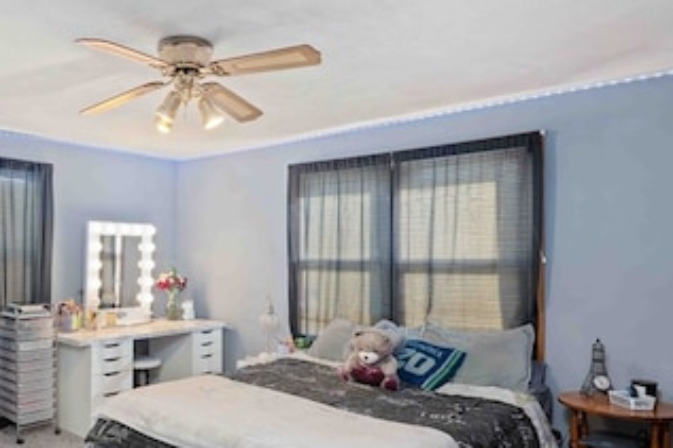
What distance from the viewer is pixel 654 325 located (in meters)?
3.51

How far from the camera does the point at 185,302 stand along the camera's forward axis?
5.34m

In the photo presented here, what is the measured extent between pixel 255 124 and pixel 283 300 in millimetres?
1581

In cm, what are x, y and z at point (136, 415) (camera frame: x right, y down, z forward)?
(-102, 98, 261)

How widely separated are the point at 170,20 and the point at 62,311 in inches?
121

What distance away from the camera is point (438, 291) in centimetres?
408

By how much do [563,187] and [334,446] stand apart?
2.36 m

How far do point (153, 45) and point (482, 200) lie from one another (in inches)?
93.5

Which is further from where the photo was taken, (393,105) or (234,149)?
(234,149)

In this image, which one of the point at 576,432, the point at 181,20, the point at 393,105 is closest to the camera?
the point at 181,20

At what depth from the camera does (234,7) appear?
2264 millimetres

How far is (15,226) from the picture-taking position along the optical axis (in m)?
4.13

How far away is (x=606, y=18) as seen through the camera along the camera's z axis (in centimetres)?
271

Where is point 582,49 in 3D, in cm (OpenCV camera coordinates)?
(112, -81, 309)

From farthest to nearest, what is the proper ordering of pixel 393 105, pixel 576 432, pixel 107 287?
pixel 107 287
pixel 393 105
pixel 576 432

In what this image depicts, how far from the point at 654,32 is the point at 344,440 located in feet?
7.42

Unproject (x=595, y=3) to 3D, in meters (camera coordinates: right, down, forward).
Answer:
(0.96, -0.84, 2.54)

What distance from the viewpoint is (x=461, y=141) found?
13.6ft

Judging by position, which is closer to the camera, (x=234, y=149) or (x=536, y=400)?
(x=536, y=400)

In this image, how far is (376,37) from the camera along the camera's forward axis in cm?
272

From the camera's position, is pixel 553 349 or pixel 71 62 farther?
pixel 553 349

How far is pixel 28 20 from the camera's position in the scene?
2225mm

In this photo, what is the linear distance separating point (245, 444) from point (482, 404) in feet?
4.75
